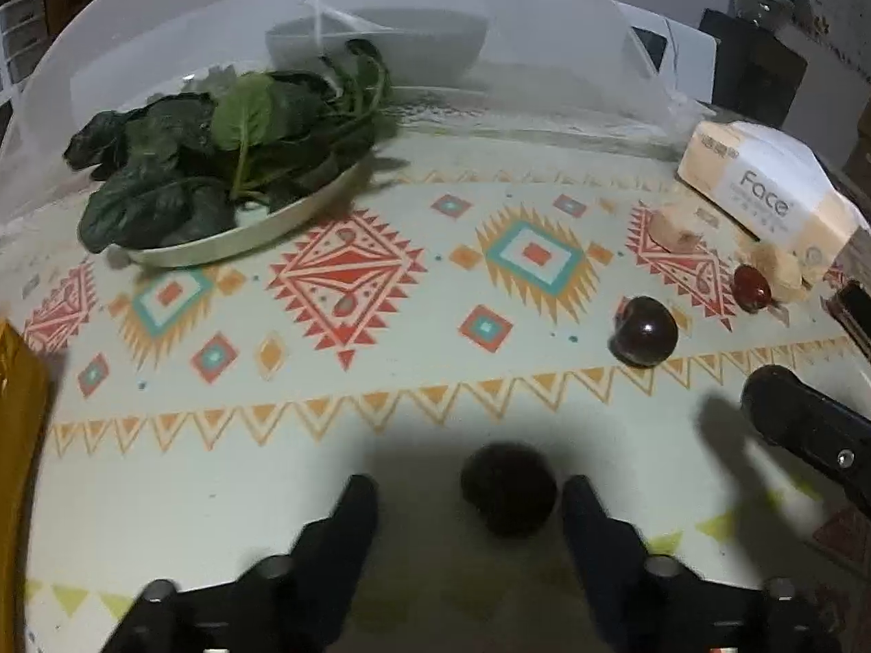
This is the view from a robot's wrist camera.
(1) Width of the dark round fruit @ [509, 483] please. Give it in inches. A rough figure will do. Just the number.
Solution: 1
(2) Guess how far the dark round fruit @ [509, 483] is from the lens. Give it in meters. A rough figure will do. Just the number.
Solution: 0.11
